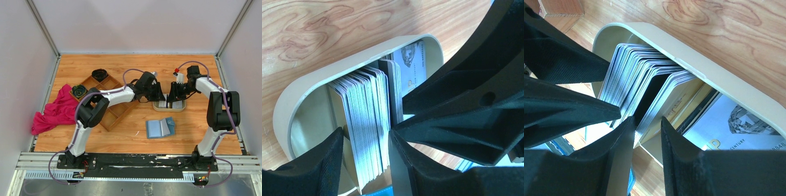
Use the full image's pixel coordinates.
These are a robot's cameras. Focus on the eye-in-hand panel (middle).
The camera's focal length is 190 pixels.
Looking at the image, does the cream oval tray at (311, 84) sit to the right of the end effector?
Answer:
nope
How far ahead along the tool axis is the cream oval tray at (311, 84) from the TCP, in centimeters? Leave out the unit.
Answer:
0.8
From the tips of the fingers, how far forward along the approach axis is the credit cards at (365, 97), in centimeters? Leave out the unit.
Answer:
1.2
